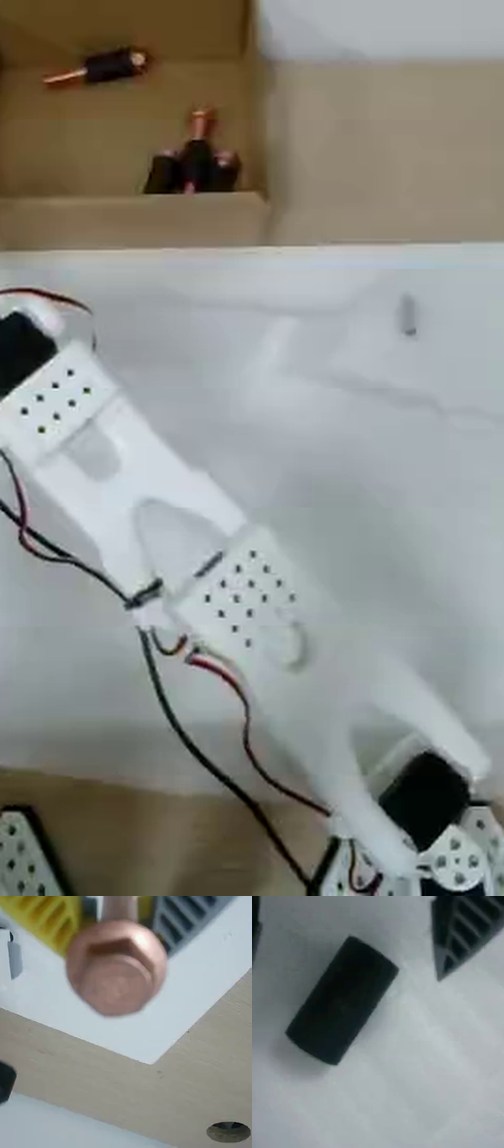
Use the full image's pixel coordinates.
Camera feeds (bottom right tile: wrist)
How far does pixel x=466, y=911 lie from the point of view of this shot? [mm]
75 millimetres
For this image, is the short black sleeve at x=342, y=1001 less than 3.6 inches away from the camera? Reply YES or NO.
NO
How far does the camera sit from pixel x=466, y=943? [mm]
82 millimetres
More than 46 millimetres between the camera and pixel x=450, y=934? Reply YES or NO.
YES
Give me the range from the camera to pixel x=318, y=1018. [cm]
13.3 centimetres
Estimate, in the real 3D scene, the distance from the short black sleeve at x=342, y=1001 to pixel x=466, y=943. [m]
0.073 metres
